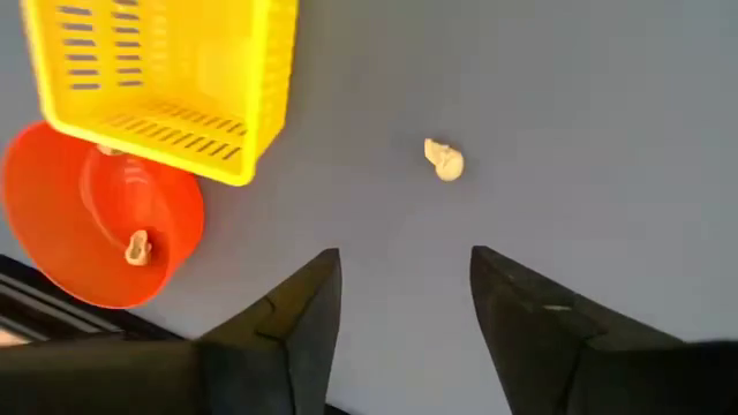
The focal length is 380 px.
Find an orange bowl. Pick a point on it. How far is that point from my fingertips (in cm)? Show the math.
Where the fingertips would meet: at (403, 272), depth ≈ 10.9 cm
Orange bowl: at (85, 196), depth ≈ 26.1 cm
Ahead = object depth − fingertip depth = 26.1 − 10.9 = 15.2 cm
Right of the fingertips ≈ -20.8 cm
Down from the fingertips ≈ -2.7 cm
Total distance = √(ahead² + right² + down²) = √(15.2² + (-20.8)² + (-2.7)²) = 25.9 cm
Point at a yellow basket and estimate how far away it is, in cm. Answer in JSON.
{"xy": [163, 70], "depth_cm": 21.5}
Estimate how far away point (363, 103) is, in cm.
19.7
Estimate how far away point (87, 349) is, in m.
0.035
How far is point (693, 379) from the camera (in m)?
0.041
